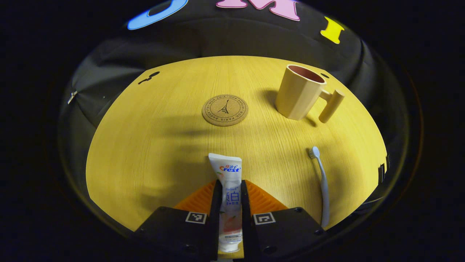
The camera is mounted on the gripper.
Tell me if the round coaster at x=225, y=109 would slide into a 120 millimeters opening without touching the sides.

yes

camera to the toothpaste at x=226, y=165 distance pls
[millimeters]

127

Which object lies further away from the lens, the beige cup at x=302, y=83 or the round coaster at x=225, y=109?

round coaster

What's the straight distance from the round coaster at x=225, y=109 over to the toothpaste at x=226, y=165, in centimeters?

13.9

